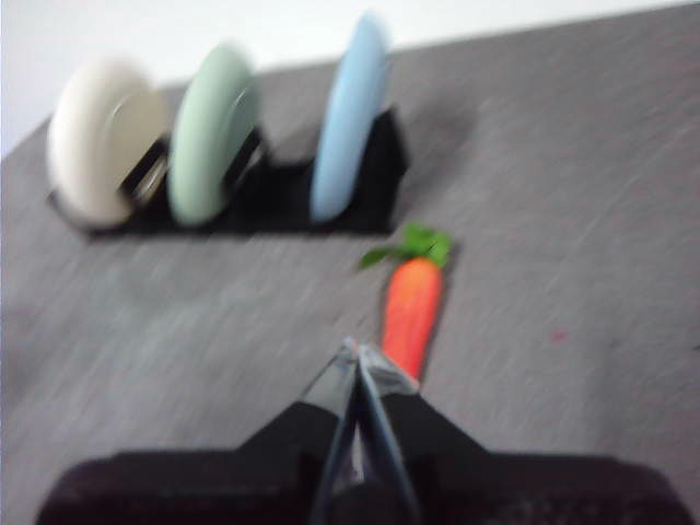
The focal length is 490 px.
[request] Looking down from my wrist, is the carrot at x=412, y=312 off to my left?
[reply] no
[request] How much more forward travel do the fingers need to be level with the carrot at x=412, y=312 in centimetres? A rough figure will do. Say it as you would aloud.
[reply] twenty-three centimetres
